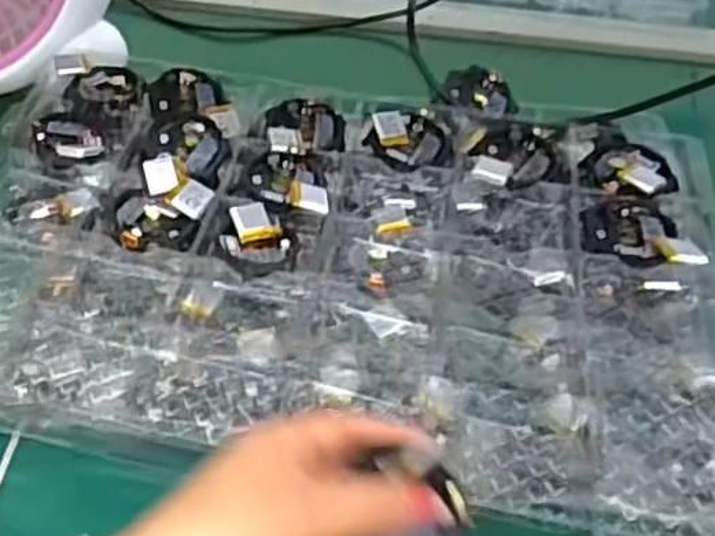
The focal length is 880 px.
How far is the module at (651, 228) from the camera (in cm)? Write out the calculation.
Opposite edges: (582, 249), (707, 254)
Physical size ≈ 7.0 cm
Apparent size = sqrt((707 - 582)^2 + (254 - 249)^2) = 125 px
Depth = focal length * physical size / apparent size = 880 * 7.0 / 125 = 49.3 cm
